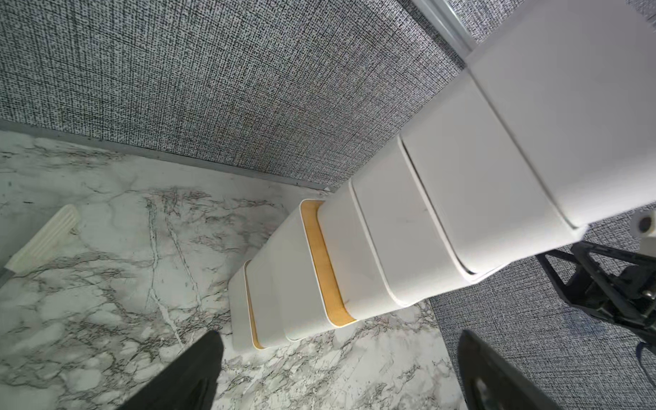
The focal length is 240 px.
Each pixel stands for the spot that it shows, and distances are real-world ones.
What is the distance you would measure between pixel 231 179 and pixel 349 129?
1.007ft

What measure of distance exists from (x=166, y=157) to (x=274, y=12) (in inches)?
12.89

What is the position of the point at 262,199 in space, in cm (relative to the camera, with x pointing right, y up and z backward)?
(-15.3, 1.2, -56.9)

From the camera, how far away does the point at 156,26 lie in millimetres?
347

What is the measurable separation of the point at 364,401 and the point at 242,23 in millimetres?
688

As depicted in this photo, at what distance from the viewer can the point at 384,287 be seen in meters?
0.195

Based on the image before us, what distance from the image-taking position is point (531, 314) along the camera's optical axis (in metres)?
0.628

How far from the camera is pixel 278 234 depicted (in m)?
0.292

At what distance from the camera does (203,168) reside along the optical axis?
1.700 ft

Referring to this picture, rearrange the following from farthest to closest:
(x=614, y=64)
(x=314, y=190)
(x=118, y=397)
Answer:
(x=314, y=190), (x=118, y=397), (x=614, y=64)

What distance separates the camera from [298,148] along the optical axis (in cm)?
61.7

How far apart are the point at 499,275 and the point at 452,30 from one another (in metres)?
0.634

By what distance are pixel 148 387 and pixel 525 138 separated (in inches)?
7.56

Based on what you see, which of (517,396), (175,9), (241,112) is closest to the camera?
(517,396)

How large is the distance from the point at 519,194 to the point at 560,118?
4.0 cm

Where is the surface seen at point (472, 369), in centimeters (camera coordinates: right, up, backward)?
(5.0, -5.3, -8.1)

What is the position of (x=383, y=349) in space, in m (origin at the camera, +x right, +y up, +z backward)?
(0.137, -0.336, -0.585)

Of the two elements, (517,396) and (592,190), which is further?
(592,190)

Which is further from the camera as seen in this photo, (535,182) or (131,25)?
(131,25)

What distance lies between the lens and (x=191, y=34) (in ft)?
1.191

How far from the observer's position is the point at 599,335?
53.0 centimetres

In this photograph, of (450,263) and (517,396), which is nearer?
(517,396)

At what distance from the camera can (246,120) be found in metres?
0.510
